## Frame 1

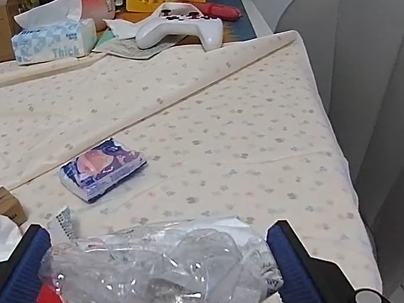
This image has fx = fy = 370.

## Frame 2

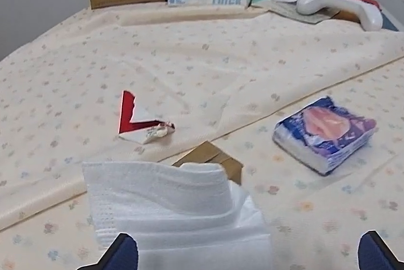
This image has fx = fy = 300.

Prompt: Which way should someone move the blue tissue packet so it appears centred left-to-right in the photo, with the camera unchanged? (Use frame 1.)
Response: right

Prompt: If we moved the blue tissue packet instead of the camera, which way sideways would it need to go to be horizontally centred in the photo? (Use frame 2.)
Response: left

